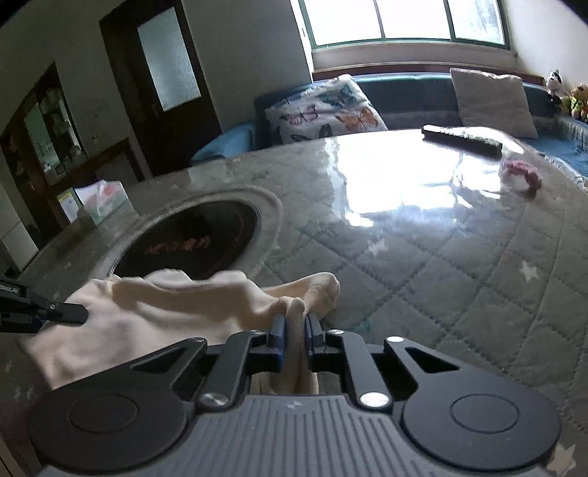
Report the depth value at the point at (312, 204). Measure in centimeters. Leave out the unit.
33.5
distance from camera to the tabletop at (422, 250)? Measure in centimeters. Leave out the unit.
22.7
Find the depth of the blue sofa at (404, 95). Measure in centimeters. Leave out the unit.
146.9
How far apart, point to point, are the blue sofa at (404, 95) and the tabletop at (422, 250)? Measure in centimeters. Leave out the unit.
172.5
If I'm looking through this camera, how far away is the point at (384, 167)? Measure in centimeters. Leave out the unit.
37.9
